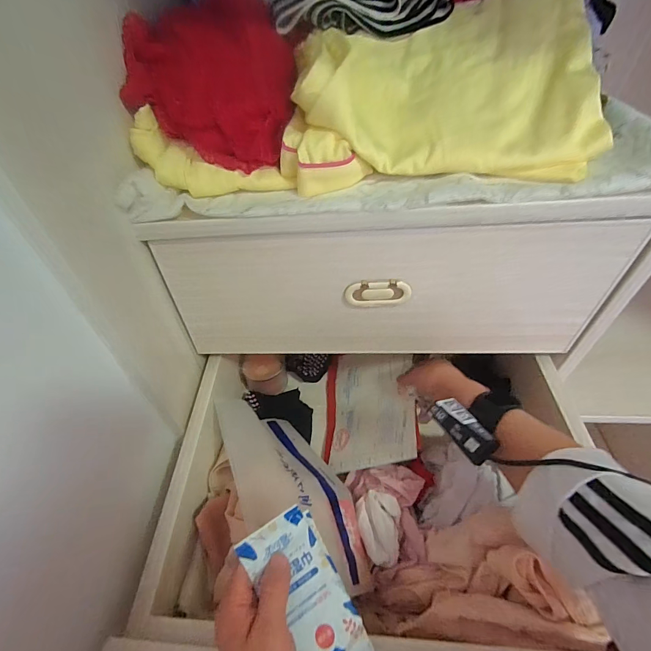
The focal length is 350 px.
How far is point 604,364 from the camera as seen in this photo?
0.902 metres

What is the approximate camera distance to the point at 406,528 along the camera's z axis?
418 millimetres

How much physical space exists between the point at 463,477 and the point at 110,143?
0.529 meters

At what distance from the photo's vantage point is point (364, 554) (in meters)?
0.404

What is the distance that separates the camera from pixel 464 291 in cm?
42.9

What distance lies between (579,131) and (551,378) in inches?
10.84

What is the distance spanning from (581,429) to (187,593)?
47.4 cm

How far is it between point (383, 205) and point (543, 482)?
27.8cm

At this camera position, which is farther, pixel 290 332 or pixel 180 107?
pixel 290 332

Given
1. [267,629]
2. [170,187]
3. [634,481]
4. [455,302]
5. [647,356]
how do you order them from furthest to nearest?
[647,356], [455,302], [170,187], [634,481], [267,629]

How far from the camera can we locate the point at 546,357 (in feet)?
1.587

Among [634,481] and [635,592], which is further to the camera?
[634,481]

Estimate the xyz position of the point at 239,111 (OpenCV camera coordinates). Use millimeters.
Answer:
(-86, -205, 349)

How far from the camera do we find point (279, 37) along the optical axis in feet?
1.232

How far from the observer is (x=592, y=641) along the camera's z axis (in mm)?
303

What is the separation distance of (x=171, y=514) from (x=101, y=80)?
0.425m

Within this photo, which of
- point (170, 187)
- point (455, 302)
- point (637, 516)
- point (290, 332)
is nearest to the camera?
point (637, 516)

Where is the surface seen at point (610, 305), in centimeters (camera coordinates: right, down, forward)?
(31.0, -1.9, 41.7)

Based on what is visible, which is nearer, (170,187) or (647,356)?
(170,187)

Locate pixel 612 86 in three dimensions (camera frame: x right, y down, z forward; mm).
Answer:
(524, -437, 731)

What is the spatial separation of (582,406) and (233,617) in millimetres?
1022

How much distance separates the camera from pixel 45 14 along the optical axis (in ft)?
0.830

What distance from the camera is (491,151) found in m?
0.348
